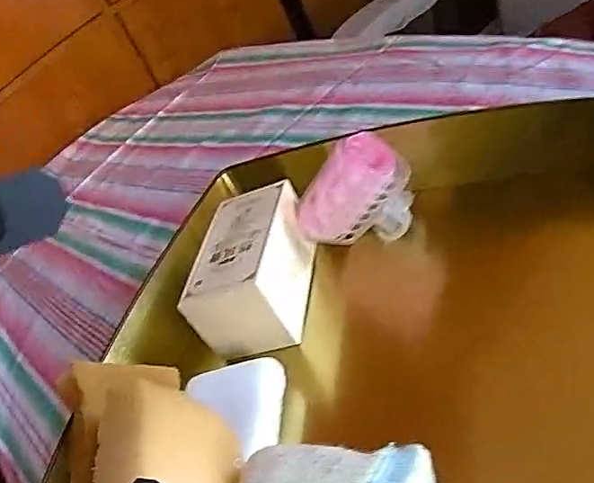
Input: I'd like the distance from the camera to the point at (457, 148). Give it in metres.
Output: The point at (457, 148) lies at roughly 0.330 m from the camera.
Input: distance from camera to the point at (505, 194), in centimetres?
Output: Along the camera's viewing axis, the point at (505, 194) is 32.2 cm out.
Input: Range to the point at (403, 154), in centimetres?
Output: The camera sees the point at (403, 154) at a depth of 34.7 cm.
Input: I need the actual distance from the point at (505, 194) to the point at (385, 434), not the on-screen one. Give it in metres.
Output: The distance separating the point at (505, 194) and the point at (385, 434) is roughly 0.169 m.
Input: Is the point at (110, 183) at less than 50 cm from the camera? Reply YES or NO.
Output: NO
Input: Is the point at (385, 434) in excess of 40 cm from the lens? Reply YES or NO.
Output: NO
